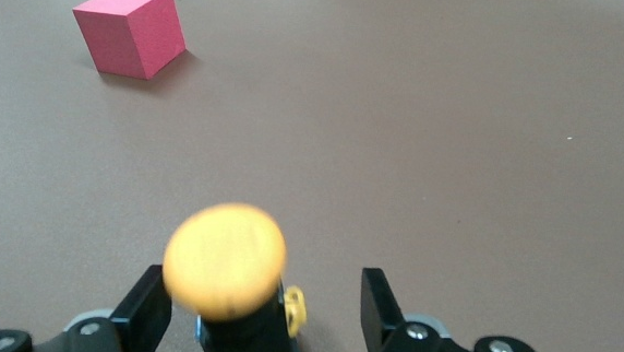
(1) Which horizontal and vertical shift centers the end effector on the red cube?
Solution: left by 0.117 m / up by 0.139 m
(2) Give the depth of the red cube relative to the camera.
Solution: about 0.330 m
